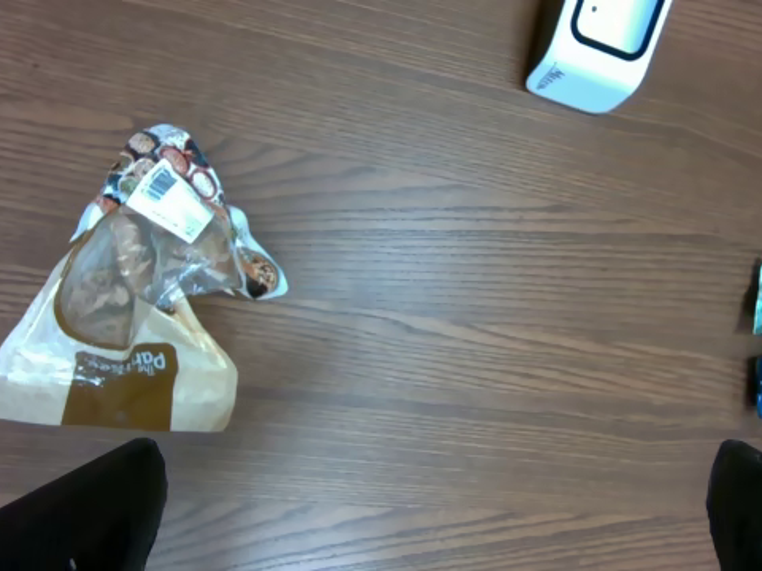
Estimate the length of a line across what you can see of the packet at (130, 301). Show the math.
Real size ≈ 13.1 cm
Edges: (62, 259), (233, 365)
Size in the image = √((233 - 62)² + (365 - 259)²) = 201 px
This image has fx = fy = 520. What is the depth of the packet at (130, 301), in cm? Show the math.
Distance from the camera = focal length × real size / size in the image = 520 × 13.1 / 201 = 33.9 cm
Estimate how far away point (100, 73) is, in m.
0.383
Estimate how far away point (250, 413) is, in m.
0.405
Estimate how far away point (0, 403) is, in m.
0.323
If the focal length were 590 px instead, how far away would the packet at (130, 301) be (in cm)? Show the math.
Distance from the camera = focal length × real size / size in the image = 590 × 13.1 / 201 = 38.5 cm
